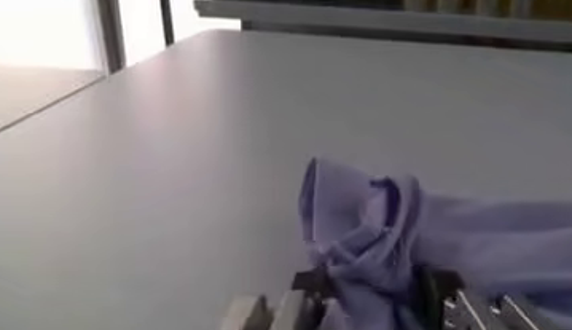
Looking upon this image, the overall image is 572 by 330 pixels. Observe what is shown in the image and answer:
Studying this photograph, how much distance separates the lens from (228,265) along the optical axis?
24.1 cm

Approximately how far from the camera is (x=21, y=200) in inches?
11.69

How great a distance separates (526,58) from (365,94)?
177 mm

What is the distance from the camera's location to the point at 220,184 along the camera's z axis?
301 mm

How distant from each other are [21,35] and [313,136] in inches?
87.44

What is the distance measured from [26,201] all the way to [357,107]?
0.22 meters

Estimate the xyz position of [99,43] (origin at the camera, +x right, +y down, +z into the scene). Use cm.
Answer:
(-70.5, -46.3, 208.7)

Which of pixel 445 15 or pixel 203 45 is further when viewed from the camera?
pixel 445 15

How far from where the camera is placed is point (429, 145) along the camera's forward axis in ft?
1.07

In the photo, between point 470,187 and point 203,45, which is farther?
point 203,45

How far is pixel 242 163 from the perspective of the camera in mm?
320

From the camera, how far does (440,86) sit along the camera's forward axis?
409 mm

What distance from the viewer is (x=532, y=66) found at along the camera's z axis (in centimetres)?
44.6

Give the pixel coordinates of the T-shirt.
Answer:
(367, 233)

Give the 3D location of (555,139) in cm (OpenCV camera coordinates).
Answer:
(17.7, -1.7, 32.7)

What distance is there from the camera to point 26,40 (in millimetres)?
2232

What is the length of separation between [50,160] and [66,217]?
0.07 meters

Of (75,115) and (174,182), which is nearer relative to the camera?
(174,182)
